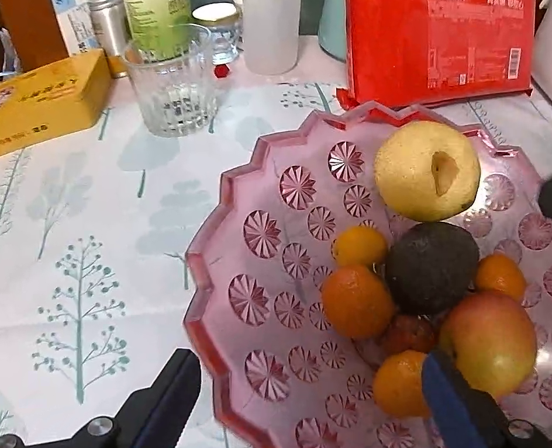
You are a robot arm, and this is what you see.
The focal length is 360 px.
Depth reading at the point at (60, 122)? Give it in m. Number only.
0.331
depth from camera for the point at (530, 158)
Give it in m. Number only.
0.329
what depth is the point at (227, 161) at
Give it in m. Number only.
0.311
